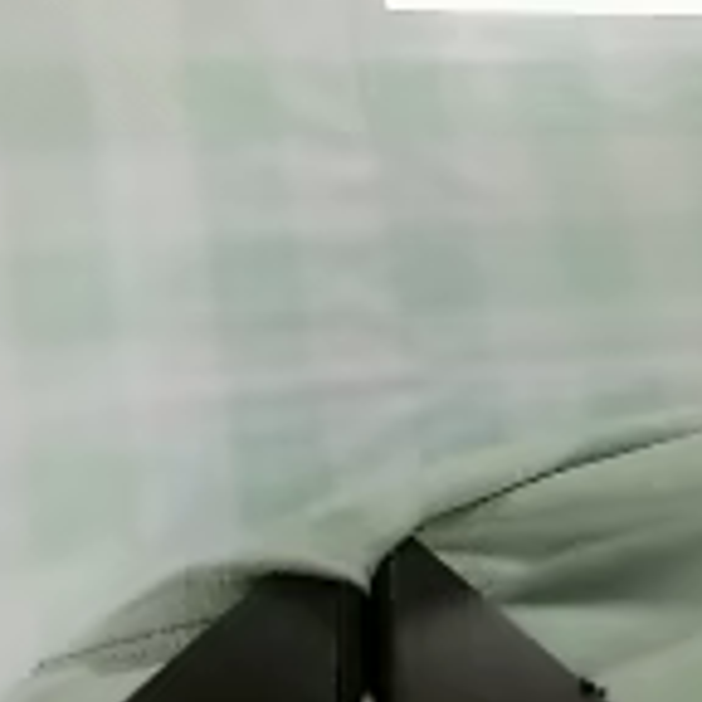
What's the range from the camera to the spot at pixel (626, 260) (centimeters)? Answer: 52.8 cm
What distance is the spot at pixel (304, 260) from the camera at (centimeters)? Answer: 48.9 cm
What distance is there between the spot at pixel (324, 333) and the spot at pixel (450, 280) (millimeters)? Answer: 63 mm
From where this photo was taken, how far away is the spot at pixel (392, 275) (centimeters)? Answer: 49.8 cm
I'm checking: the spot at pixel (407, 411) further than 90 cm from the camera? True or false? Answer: false
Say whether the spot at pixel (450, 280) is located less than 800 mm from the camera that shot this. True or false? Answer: true
